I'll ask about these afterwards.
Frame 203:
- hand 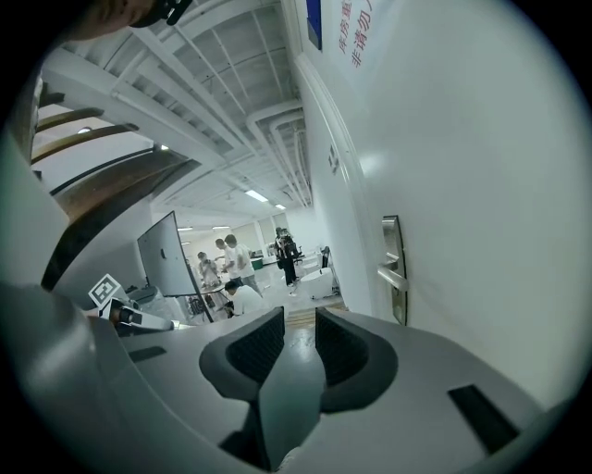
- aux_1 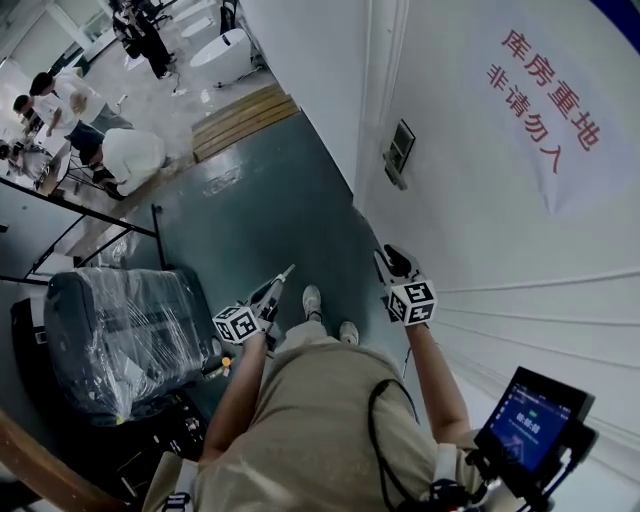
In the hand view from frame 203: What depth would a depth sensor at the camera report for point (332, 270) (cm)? 305.5
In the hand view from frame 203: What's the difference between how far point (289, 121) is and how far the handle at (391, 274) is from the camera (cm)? 84.6
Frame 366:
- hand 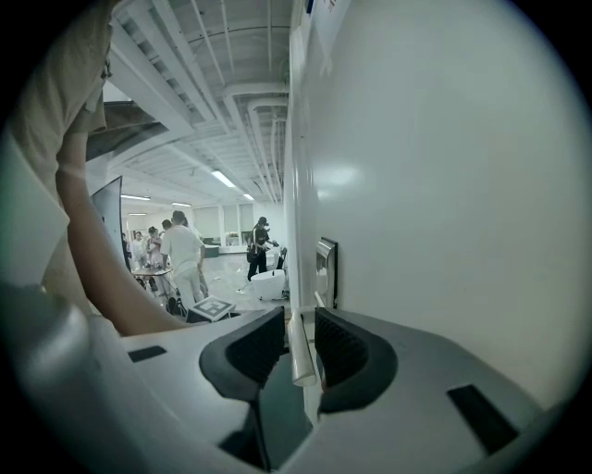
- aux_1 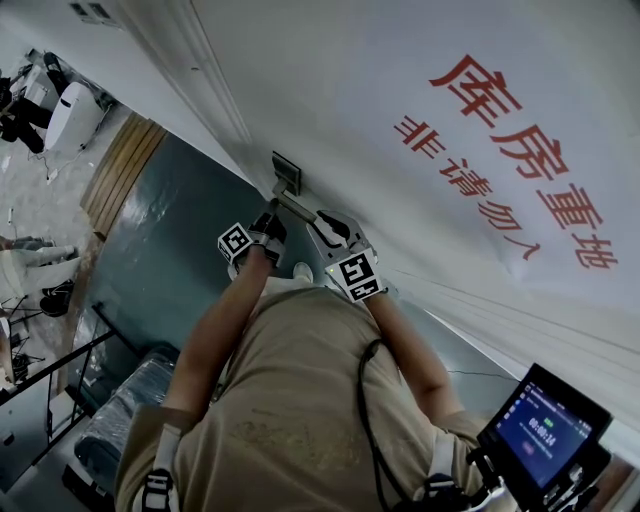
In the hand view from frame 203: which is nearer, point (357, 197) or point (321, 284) point (357, 197)
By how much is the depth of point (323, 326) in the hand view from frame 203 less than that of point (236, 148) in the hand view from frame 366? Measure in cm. 198.5
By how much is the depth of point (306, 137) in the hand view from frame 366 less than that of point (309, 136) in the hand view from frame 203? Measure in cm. 90.1
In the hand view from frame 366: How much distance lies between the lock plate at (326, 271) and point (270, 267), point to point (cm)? 344.3
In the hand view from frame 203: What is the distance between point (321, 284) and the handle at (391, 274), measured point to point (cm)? 255.8
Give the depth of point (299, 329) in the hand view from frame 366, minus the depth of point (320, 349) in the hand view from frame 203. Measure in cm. 9.3
